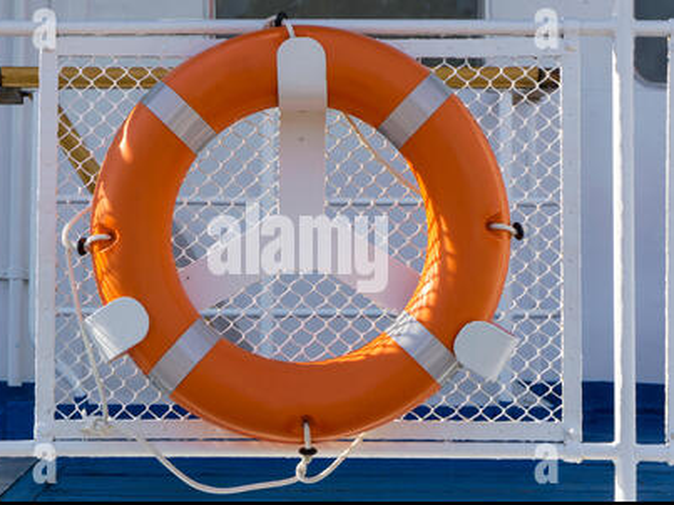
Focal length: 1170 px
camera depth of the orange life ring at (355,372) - 2.09 m
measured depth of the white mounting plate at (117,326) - 2.06 m
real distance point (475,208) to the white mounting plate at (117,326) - 0.67 m
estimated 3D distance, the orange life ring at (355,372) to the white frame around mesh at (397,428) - 0.17 m
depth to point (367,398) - 2.08 m
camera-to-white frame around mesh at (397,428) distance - 2.19 m
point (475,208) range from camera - 2.10 m
